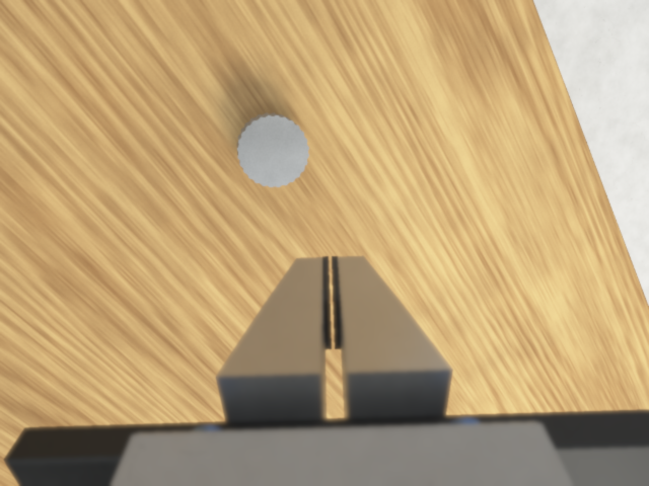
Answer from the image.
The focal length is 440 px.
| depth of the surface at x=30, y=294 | 25 centimeters. |
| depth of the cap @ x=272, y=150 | 23 centimeters. |
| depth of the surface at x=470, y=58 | 26 centimeters. |
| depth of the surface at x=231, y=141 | 25 centimeters. |
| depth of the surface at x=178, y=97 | 23 centimeters. |
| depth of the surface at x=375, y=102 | 25 centimeters. |
